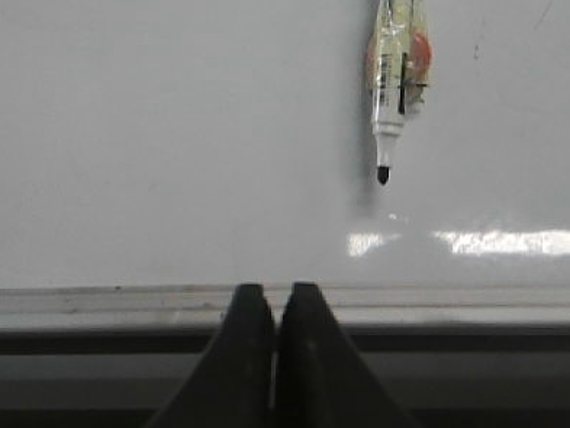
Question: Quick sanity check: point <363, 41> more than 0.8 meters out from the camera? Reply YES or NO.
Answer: NO

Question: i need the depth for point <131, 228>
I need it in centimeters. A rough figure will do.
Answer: 33 centimeters

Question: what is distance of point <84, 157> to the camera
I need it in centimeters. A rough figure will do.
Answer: 33 centimeters

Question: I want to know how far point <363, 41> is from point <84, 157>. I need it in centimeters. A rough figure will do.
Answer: 14 centimeters

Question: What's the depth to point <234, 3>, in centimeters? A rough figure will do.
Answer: 34 centimeters

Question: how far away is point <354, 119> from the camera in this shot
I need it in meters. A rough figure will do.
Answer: 0.33 meters

